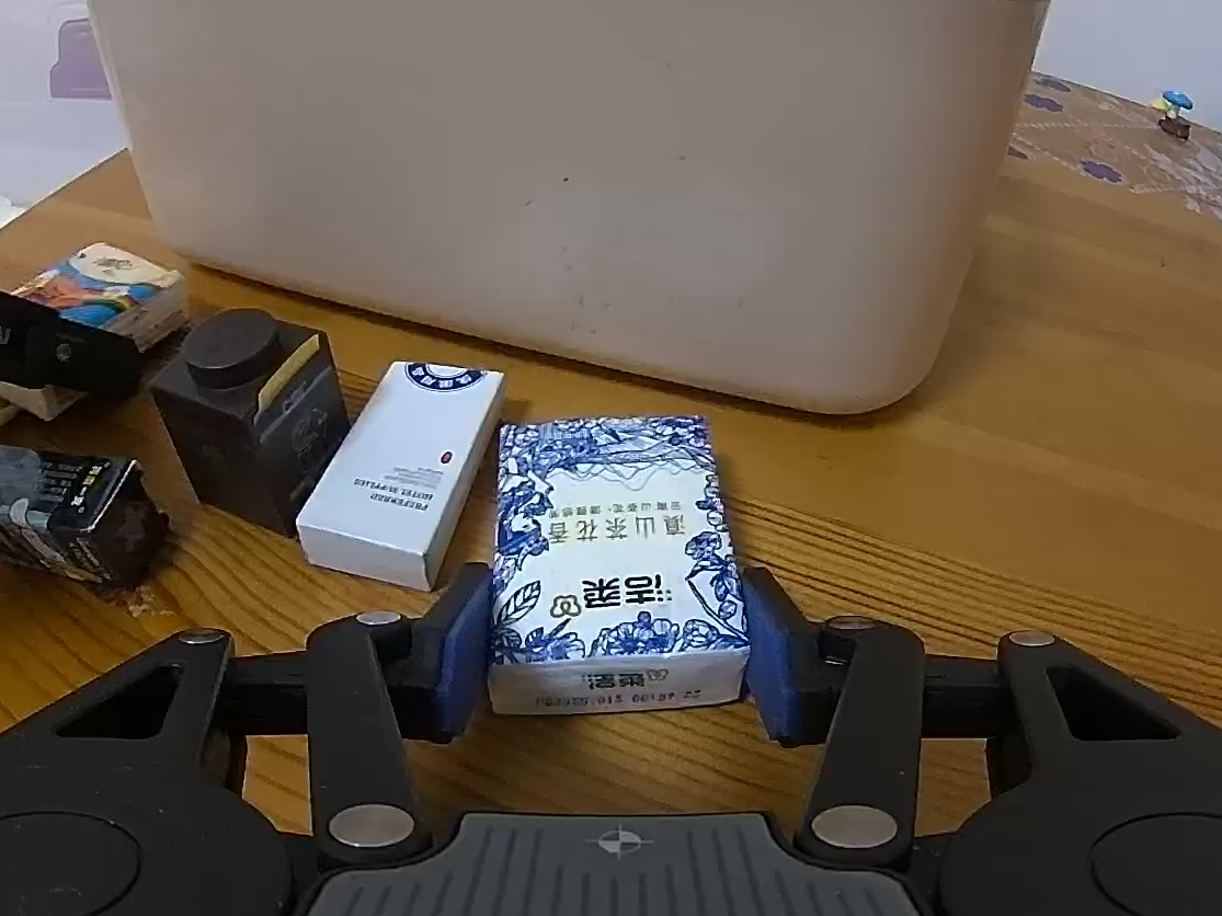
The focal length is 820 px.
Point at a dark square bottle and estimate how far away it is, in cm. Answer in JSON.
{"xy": [252, 420], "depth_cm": 16.3}
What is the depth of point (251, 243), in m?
0.244
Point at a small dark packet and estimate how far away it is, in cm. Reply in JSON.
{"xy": [59, 512], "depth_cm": 15.5}
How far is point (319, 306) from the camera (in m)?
0.259
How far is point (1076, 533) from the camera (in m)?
0.189
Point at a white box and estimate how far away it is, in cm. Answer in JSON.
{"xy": [403, 473], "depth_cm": 18.1}
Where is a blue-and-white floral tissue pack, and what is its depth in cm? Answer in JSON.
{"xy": [612, 550], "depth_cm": 14.1}
